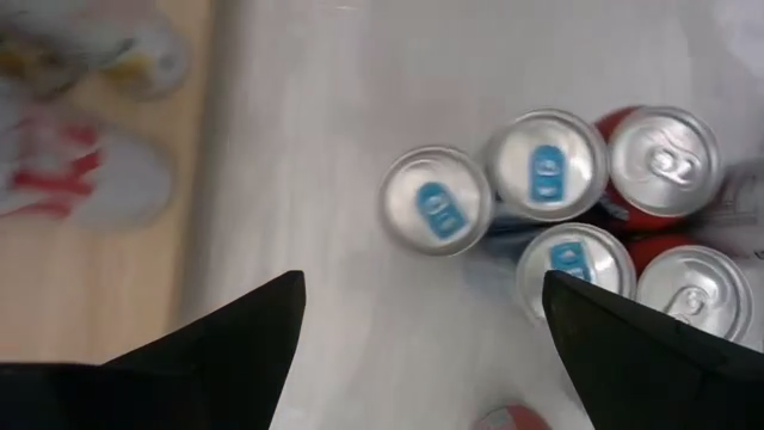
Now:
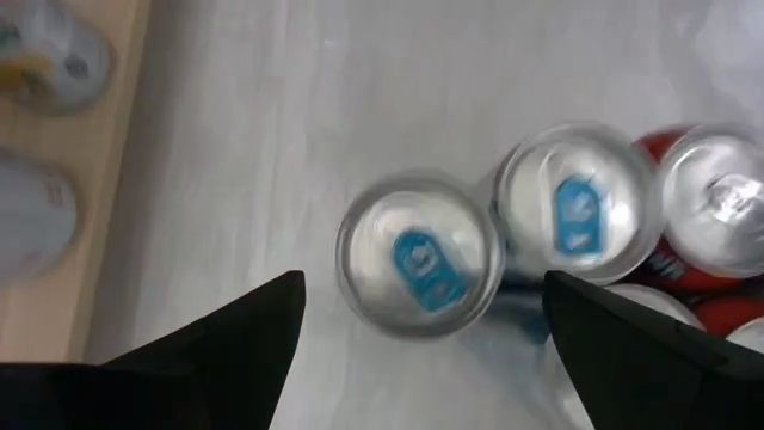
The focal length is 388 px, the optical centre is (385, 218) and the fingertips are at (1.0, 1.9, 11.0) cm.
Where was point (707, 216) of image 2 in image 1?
[646, 174]
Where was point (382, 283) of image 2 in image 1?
[407, 219]
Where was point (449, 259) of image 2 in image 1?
[455, 205]
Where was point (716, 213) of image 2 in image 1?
[654, 171]
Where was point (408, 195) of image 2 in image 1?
[426, 162]
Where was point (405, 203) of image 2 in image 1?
[424, 167]
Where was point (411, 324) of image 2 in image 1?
[427, 246]
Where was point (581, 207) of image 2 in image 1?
[550, 168]
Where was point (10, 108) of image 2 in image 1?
[113, 94]
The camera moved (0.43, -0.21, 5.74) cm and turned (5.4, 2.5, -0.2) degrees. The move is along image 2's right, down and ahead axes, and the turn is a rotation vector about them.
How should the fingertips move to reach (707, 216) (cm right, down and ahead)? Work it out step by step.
Match in image 1: (646, 174)
Lens distortion: small
With the camera's turn undone = (646, 174) rotated by (-5.4, -2.5, 0.2) degrees = (621, 212)
Parallax in x = 621 - 707 = -86 px
Pixels from centre = 621 - 385 = 236 px
Depth = (focal length * move right - pixels from centre * move ahead) / parallax = (388 * 0.43 - 236 * 5.74) / (-86) = (166.84 - 1354.64) / (-86) = -1187.8 / (-86) = 13.8 cm
Right of the camera = (x - centre x) * depth / focal length = (707 - 385) * 13.8 / 388 = 11.5 cm
Down from the camera = (y - centre y) * depth / focal length = (216 - 218) * 13.8 / 388 = -0.1 cm
From the fingertips = (right, down, depth) - fingertips = (11.5, -0.1, 13.8) - (1.0, 1.9, 11.0) = (10.5, -2.0, 2.8) cm
Between the fingers? no
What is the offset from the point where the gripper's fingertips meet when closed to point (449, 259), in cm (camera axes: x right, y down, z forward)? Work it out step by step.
Match in image 1: (455, 205)
Lens distortion: small
With the camera's turn undone = (455, 205) rotated by (-5.4, -2.5, 0.2) degrees = (438, 242)
Parallax in y = 242 - 259 = -17 px
Pixels from centre = 242 - 218 = 24 px
Depth = (focal length * move down - pixels from centre * move ahead) / parallax = (388 * (-0.21) - 24 * 5.74) / (-17) = (-81.48 - 137.76) / (-17) = -219.24 / (-17) = 12.9 cm
Right of the camera = (x - centre x) * depth / focal length = (449 - 385) * 12.9 / 388 = 2.1 cm
Down from the camera = (y - centre y) * depth / focal length = (259 - 218) * 12.9 / 388 = 1.4 cm
From the fingertips = (right, down, depth) - fingertips = (2.1, 1.4, 12.9) - (1.0, 1.9, 11.0) = (1.1, -0.5, 1.9) cm
Between the fingers? no
